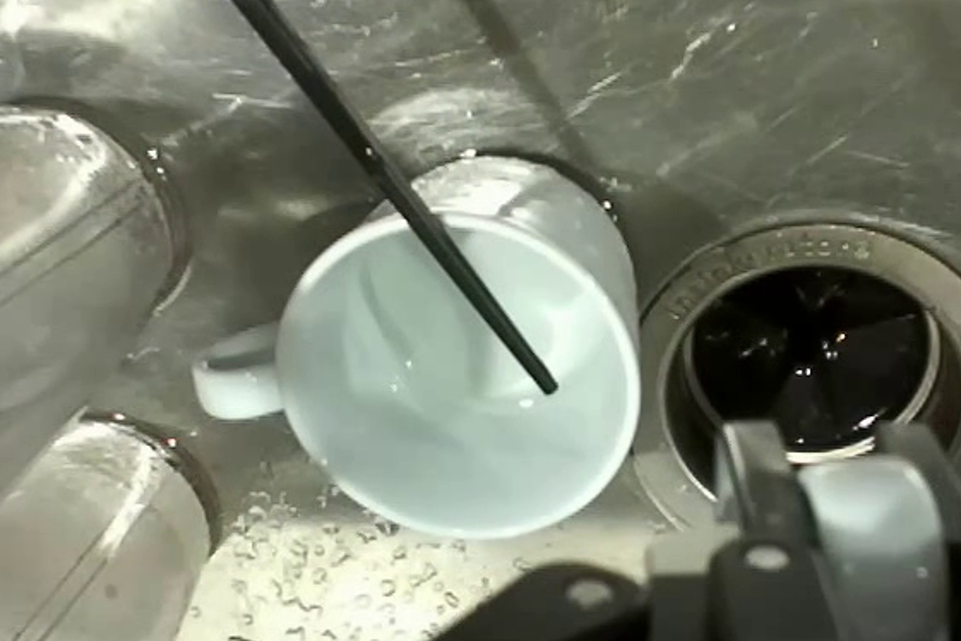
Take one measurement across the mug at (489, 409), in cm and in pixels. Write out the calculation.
Physical size: about 8.7 cm
Opposite edges: (343, 238), (577, 511)
Size in the image = sqrt((577 - 343)^2 + (511 - 238)^2) = 360 px
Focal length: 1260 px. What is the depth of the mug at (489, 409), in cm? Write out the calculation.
Distance = focal length * physical size / size in the image = 1260 * 8.7 / 360 = 30.4 cm
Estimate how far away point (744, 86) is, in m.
0.329
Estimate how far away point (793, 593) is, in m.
0.122
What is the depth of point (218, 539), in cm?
41.9
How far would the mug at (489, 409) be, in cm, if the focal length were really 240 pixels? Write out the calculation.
Distance = focal length * physical size / size in the image = 240 * 8.7 / 360 = 5.8 cm
